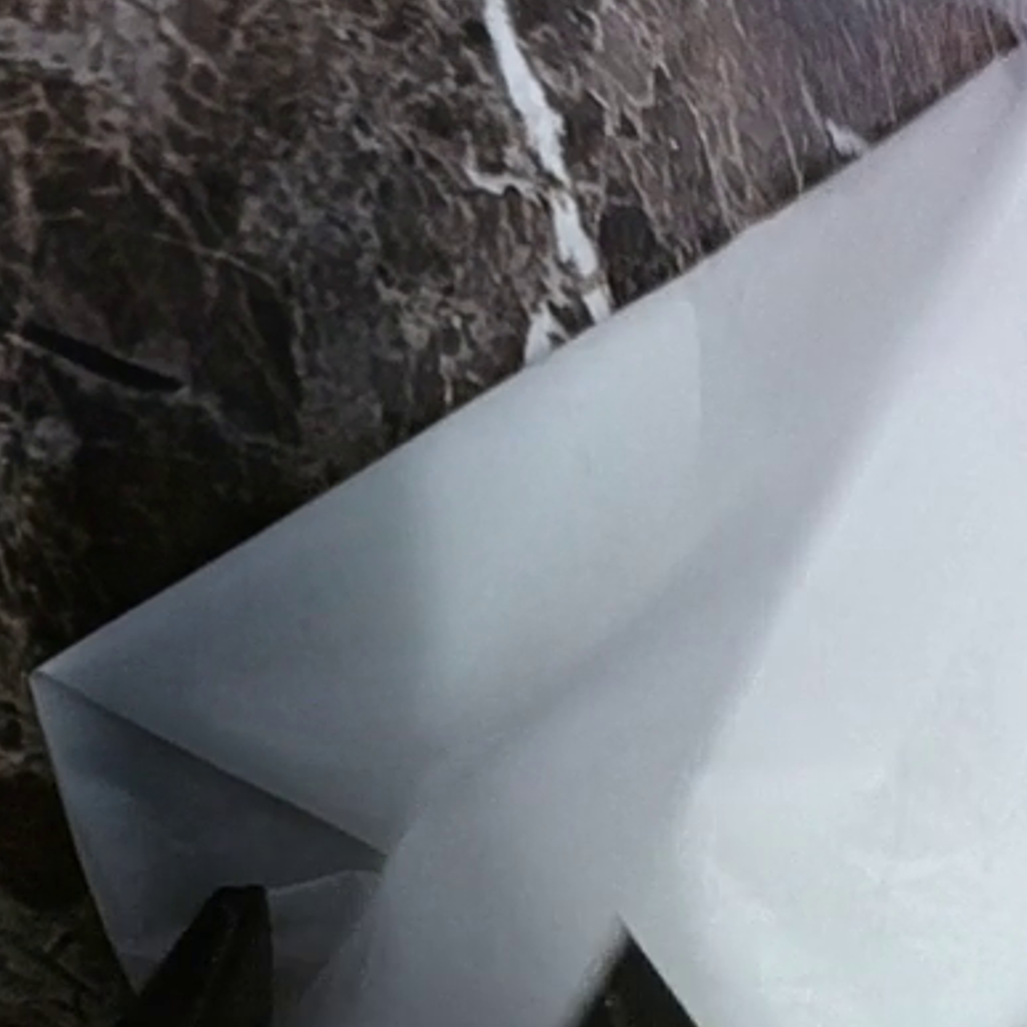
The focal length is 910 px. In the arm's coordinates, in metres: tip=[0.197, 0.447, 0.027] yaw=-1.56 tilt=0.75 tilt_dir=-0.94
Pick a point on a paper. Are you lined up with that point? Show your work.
Paper: pixel (810, 638)
Going straight down, the gripper lands at: (369, 904)
Offset right in the picture ≈ 0.096 m
Offset up in the picture ≈ 0.018 m
Picture right, in the arm's axes = (cos(yaw), sin(yaw)) = (cos(-1.56), sin(-1.56)) = (0.011, -1.000)
Picture up, in the arm's axes = (-sin(yaw), cos(yaw)) = (1.000, 0.011)
Move = offset right · picture right + offset up · picture up = 0.096 · (0.011, -1.000) + 0.018 · (1.000, 0.011) = (0.019, -0.096) m
Target = tip + move = (0.197, 0.447) + (0.019, -0.096) = (0.216, 0.351) m
Length of the move = √(0.019² + (-0.096)²) = 0.098 m
Lined up (within 0.02 m)? 0.098 ≥ 0.02, so no
